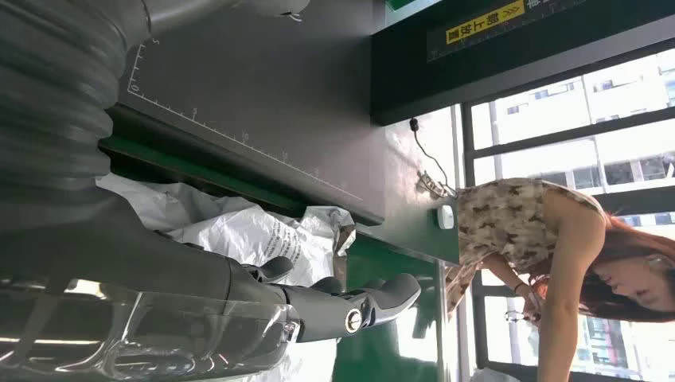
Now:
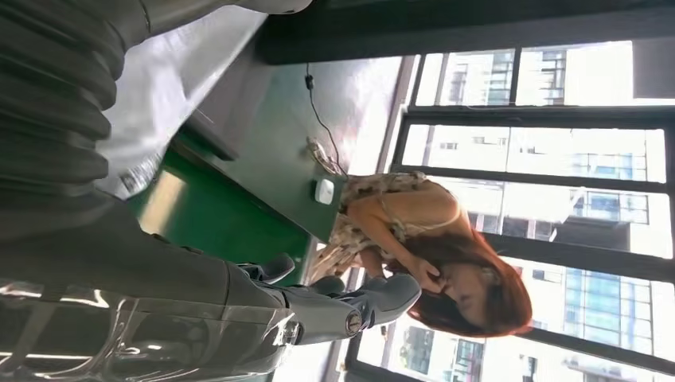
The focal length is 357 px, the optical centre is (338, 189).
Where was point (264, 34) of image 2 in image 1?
[373, 102]
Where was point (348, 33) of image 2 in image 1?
[463, 80]
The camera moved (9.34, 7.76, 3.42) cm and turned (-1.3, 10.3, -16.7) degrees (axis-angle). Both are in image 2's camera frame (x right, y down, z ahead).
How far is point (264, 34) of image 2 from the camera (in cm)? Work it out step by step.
In image 1: (373, 102)
Lens distortion: small
With the camera's turn undone = (373, 102) rotated by (1.3, -10.3, 16.7) degrees = (334, 99)
Parallax in x = 334 - 264 = 70 px
Pixels from centre = 334 - 338 = -4 px
Depth = (focal length * move right - pixels from centre * move ahead) / parallax = (357 * 9.34 - (-4) * 3.42) / 70 = (3334.38 - (-13.68)) / 70 = 3348.06 / 70 = 47.8 cm
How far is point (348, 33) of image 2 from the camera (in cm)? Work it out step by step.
In image 1: (463, 80)
Lens distortion: small
With the camera's turn undone = (463, 80) rotated by (1.3, -10.3, 16.7) degrees = (421, 107)
Parallax in y = 107 - 33 = 74 px
Pixels from centre = 107 - 189 = -82 px
Depth = (focal length * move down - pixels from centre * move ahead) / parallax = (357 * 7.76 - (-82) * 3.42) / 74 = (2770.32 - (-280.44)) / 74 = 3050.76 / 74 = 41.2 cm
